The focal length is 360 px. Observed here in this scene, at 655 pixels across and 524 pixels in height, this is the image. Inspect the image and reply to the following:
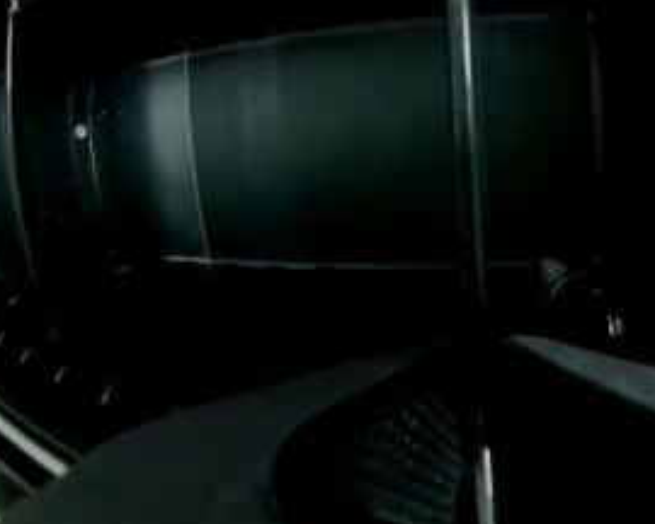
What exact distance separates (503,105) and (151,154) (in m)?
0.463

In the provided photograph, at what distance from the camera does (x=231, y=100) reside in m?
0.430

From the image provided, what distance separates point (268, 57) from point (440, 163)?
233 millimetres

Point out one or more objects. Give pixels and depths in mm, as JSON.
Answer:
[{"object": "shelf", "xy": [331, 151], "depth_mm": 397}]

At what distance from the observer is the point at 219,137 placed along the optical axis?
454mm

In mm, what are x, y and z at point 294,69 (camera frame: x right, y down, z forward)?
(-47, -206, 382)

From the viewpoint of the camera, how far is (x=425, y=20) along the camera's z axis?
0.989 feet

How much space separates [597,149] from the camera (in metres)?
0.278

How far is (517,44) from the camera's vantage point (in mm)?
277

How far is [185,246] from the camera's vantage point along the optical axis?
1.745 feet

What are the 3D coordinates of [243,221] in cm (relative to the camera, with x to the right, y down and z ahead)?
(-10.3, -4.6, 47.6)

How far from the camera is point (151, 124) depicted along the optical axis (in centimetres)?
49.6

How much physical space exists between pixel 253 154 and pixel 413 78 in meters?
0.210

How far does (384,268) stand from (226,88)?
28.2cm

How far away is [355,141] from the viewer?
381 millimetres
